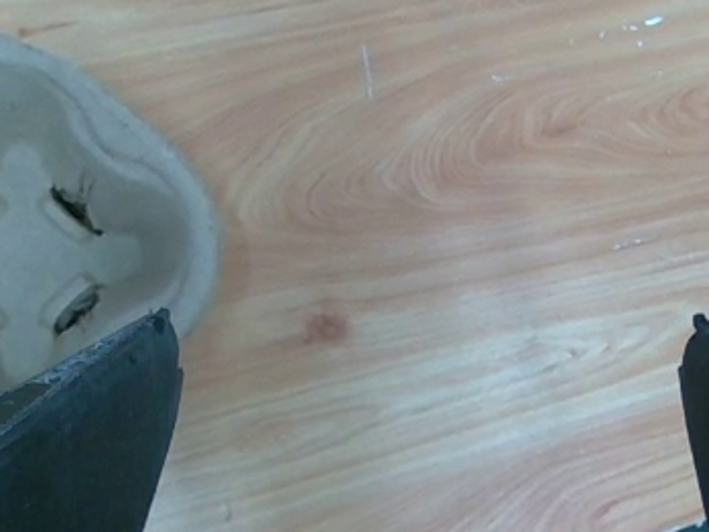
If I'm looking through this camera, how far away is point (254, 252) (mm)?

340

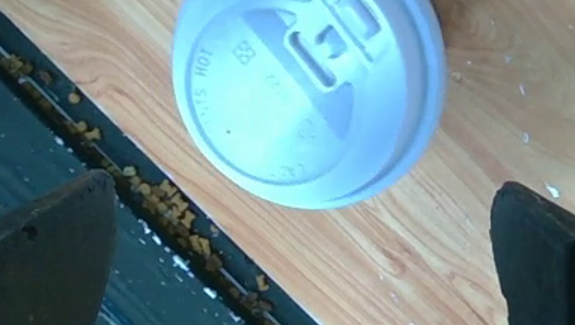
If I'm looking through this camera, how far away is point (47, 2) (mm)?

346

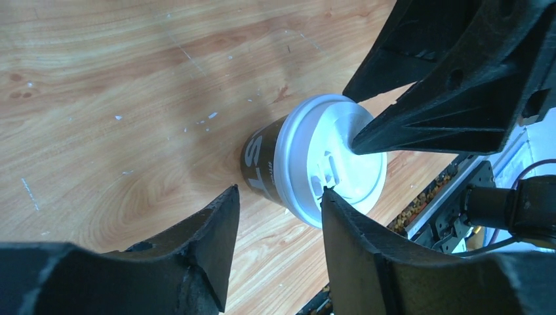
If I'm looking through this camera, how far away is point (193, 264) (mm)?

64

